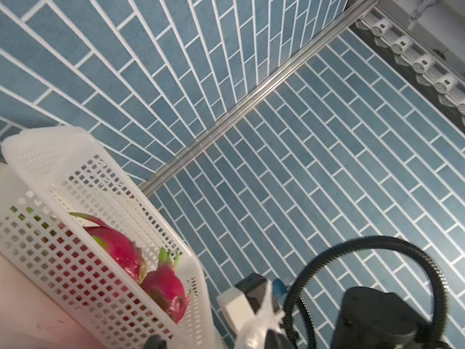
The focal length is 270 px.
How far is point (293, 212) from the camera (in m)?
0.778
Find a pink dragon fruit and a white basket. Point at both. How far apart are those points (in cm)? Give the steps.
Pink dragon fruit: at (162, 285), depth ≈ 39.9 cm
White basket: at (61, 176), depth ≈ 48.1 cm
Difference across the image ≈ 24.4 cm
Depth difference = 48.1 - 39.9 = 8.2 cm
Total distance = √(difference across the image² + depth difference²) = √(24.4² + 8.2²) = 25.7 cm
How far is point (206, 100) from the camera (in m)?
0.728
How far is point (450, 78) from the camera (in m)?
0.742
